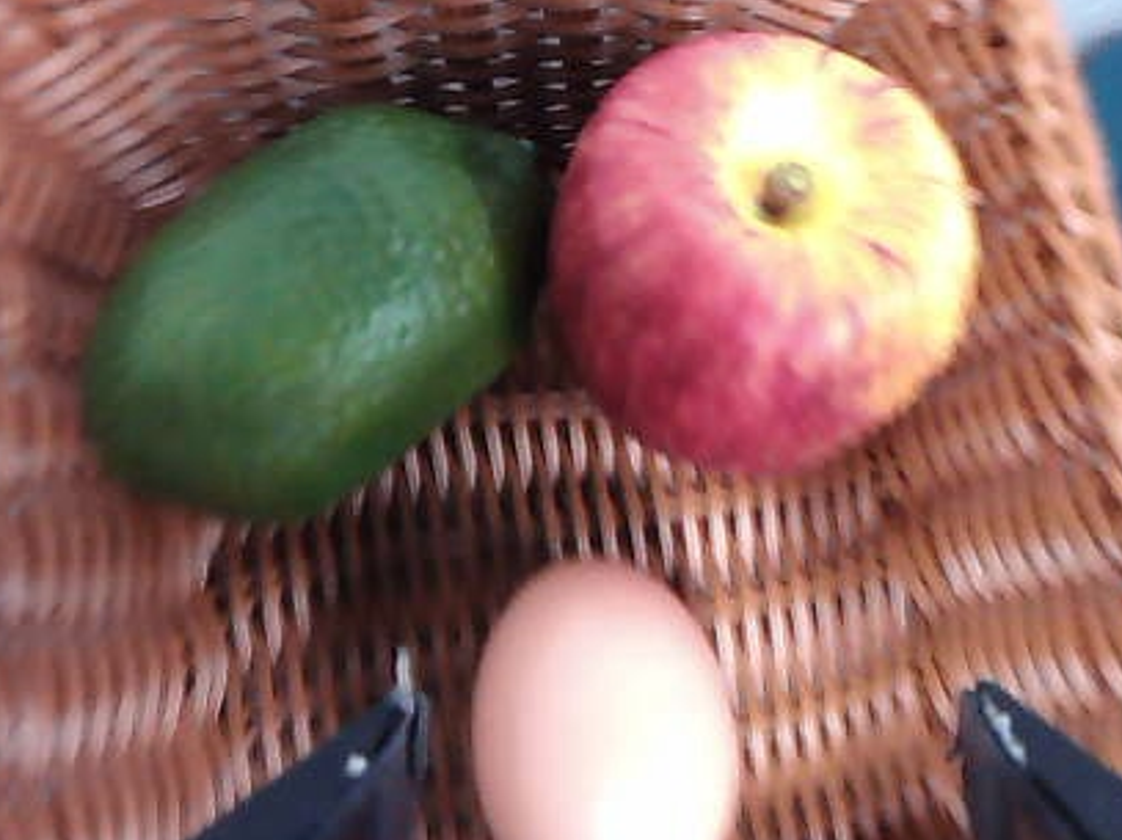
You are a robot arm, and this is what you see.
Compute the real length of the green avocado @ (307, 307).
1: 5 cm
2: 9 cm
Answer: 2
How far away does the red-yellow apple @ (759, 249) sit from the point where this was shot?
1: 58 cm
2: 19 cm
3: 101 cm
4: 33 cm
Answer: 2
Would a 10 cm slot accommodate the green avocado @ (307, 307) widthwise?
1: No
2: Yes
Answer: 2
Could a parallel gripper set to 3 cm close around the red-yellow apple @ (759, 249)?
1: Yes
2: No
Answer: 2
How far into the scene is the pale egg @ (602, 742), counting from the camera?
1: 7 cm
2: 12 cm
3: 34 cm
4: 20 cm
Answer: 4
